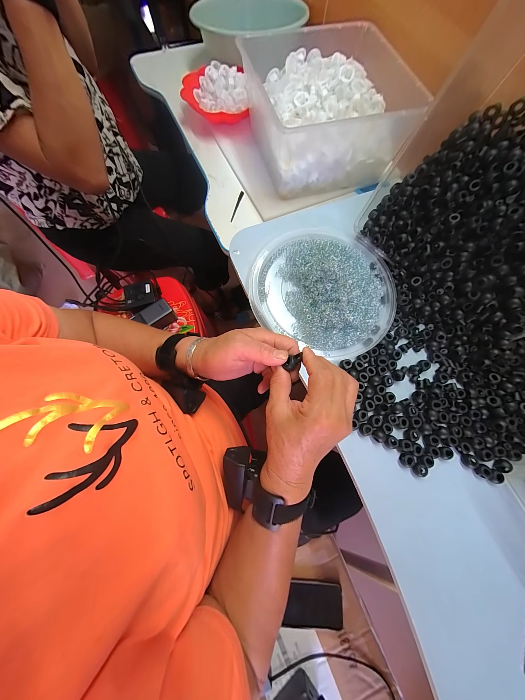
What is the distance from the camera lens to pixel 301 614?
44.3cm

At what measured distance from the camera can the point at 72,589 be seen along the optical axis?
119mm

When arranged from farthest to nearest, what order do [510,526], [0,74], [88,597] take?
[0,74], [510,526], [88,597]

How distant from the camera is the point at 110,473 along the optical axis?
16.2 centimetres

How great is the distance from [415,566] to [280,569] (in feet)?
0.601

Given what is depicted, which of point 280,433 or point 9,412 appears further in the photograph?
point 280,433

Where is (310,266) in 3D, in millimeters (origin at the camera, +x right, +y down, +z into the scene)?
(77, -136, 363)

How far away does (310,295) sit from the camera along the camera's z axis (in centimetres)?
35.8

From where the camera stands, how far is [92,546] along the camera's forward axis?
13.4 centimetres

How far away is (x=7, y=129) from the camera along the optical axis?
33.7cm

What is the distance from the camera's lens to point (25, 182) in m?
0.487

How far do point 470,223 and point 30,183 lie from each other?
84.3cm

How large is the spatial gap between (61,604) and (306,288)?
0.382m

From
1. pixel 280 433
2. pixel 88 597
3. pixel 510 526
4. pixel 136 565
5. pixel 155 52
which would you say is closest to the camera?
pixel 88 597

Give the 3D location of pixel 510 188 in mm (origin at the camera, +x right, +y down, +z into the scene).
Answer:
(339, -221, 305)

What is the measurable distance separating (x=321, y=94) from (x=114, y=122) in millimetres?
536

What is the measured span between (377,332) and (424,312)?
8.3 cm

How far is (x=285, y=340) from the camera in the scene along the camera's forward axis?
25.7 cm

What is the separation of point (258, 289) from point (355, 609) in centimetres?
66.6

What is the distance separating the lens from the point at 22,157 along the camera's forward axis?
372 millimetres

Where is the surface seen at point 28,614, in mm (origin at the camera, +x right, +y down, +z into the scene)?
(-110, 124, 105)

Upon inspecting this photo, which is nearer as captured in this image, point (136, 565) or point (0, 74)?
point (136, 565)

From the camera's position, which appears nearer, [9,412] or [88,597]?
[88,597]
